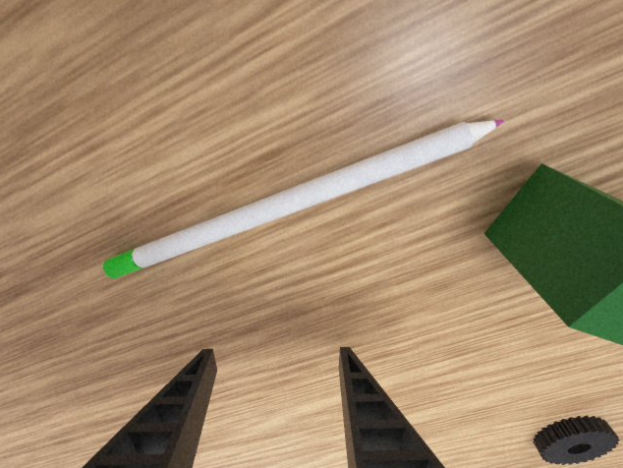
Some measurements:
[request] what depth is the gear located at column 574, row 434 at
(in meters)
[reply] 0.172
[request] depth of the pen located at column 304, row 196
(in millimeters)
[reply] 95
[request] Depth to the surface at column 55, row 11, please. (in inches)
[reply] 3.0
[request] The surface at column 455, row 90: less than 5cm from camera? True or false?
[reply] false
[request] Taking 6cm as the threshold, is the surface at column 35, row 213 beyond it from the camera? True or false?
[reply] true
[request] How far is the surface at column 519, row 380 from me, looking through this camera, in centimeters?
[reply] 15.9
